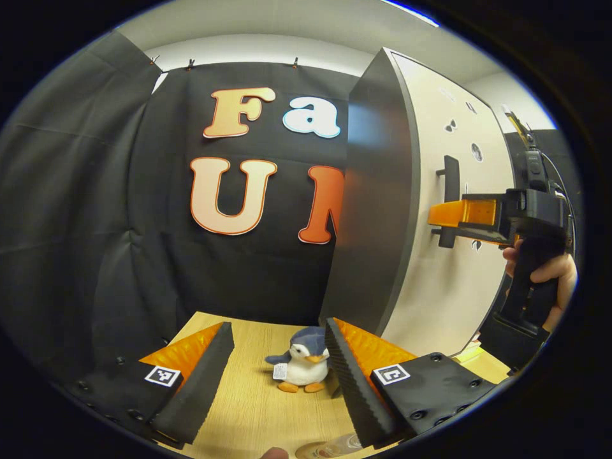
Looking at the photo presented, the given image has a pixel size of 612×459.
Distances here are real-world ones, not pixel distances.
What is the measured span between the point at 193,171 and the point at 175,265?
42.8 cm

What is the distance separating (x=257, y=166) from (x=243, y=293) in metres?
0.54

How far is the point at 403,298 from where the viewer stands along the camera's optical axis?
0.882ft

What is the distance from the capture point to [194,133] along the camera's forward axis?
65.1cm

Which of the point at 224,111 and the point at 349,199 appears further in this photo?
the point at 224,111

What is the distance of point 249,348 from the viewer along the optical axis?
523 mm

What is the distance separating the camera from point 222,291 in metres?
0.70

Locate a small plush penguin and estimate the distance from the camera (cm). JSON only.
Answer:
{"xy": [303, 366], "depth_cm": 36.0}

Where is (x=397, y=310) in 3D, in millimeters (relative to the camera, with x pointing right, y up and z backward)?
(146, -138, -271)

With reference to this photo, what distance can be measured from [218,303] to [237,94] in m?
1.03

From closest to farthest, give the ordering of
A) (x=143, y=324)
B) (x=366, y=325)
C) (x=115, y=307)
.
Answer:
(x=366, y=325) → (x=115, y=307) → (x=143, y=324)

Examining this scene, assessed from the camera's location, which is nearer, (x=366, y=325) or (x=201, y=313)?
(x=366, y=325)

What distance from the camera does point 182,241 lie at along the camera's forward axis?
2.198 ft

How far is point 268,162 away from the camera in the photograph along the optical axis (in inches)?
27.19

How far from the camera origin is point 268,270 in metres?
0.71

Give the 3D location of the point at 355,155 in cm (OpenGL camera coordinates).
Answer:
(14.0, 22.8, -51.3)

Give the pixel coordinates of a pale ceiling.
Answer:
(265, 25)

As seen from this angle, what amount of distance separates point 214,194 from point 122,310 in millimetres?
650

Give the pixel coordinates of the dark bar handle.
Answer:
(450, 197)

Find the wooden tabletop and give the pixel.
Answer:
(252, 395)

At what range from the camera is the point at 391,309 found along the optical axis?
27.2cm
